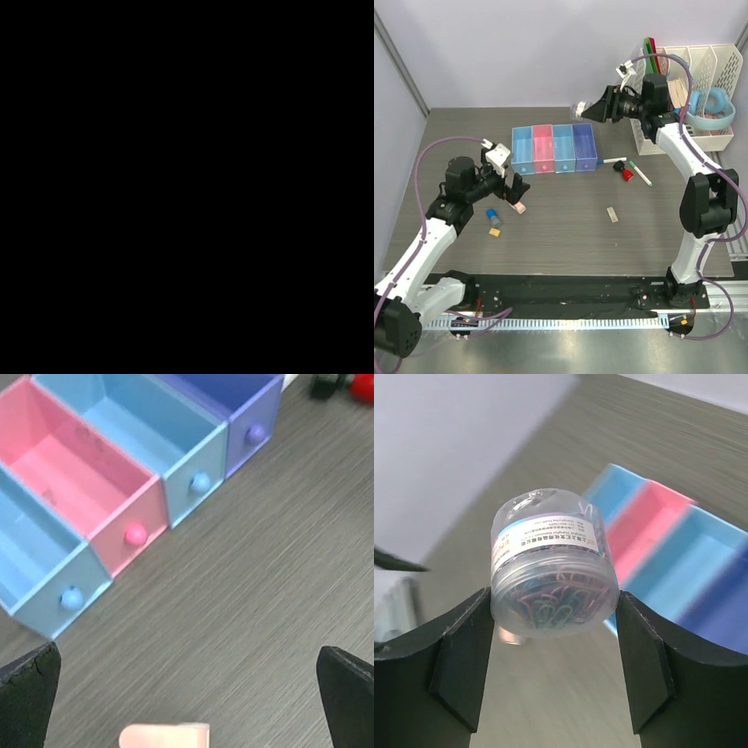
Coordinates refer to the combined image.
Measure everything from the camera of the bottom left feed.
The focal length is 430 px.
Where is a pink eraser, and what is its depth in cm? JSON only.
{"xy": [166, 743], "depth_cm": 30.1}
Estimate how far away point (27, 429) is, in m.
0.41
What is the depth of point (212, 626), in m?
0.36
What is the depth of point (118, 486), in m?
0.40
